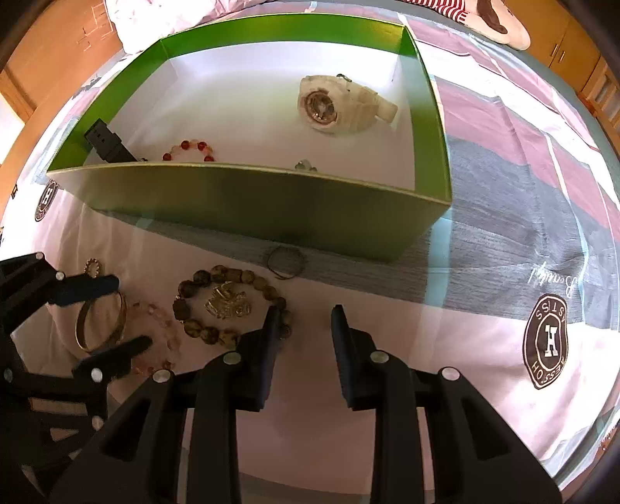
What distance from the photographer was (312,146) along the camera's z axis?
16.3 centimetres

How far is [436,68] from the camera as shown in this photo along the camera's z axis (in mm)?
210

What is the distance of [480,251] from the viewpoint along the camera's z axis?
0.133 metres

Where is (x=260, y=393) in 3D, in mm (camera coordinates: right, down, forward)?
(-15, 45, 66)

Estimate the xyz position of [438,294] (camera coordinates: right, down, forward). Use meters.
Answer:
(0.079, 0.025, 0.127)

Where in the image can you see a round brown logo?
[546,337]

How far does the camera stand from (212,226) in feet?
0.453

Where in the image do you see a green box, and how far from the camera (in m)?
(271,209), 0.101 m

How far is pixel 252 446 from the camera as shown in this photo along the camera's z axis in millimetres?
103

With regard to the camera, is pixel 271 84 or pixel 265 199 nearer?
pixel 265 199

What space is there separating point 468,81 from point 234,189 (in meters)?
0.345

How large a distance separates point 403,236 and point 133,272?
0.570 feet

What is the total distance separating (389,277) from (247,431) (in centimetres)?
12.4

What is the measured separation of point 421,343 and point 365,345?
56 millimetres

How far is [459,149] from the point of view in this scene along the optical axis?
0.529ft

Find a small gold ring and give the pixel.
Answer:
(93, 266)

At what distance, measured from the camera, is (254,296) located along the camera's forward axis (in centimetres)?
13.2

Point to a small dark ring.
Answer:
[286, 262]

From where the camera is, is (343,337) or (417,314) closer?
(343,337)

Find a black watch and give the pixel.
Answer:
[107, 145]

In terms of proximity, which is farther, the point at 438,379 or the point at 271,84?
the point at 271,84

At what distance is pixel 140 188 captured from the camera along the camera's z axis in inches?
3.99

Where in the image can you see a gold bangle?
[102,322]
